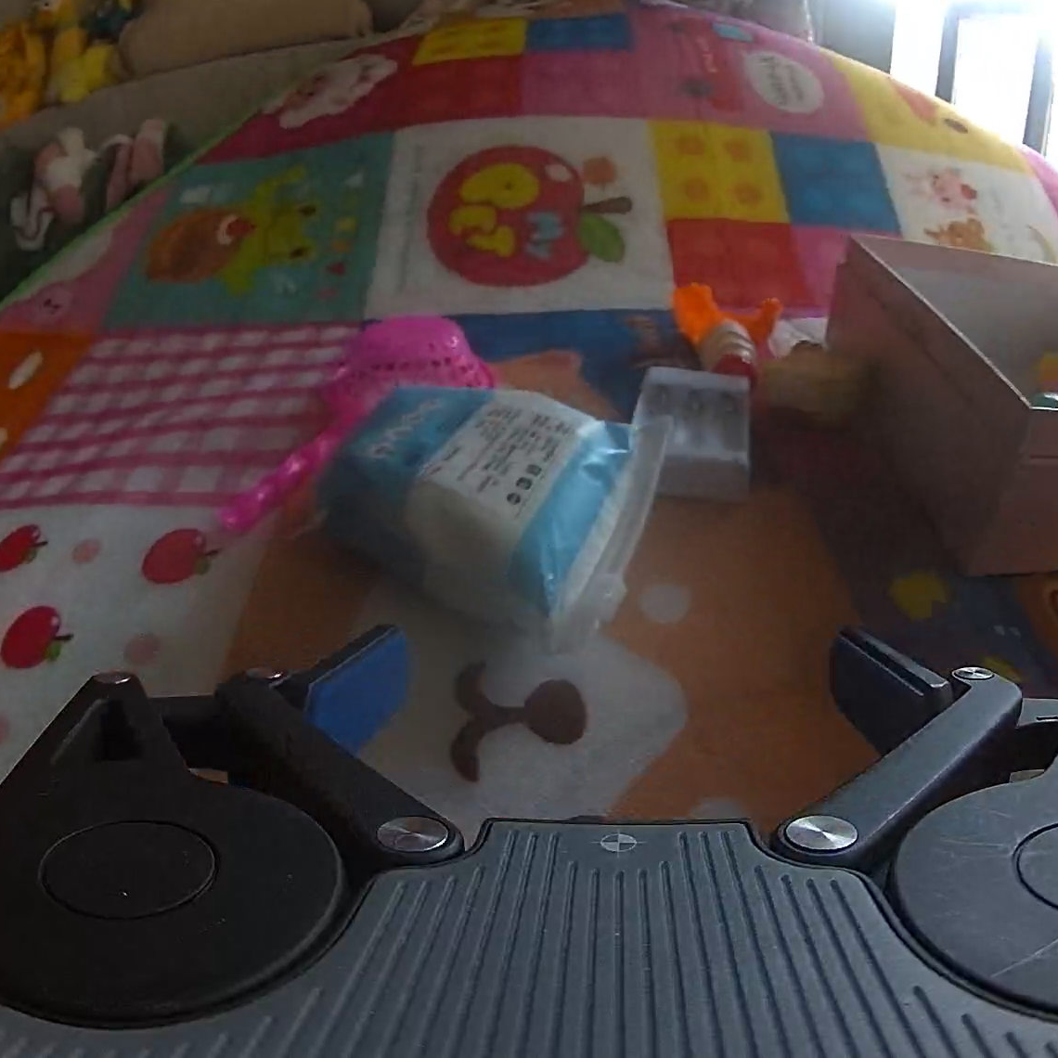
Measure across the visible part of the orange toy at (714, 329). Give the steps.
True size ≈ 4.9 cm
Endpoints: (676, 321), (767, 340)
Size in pixels = √((767 - 676)² + (340 - 321)²) = 93 px
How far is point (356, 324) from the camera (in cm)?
40.0
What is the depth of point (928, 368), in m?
0.255
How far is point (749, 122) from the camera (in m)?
0.517
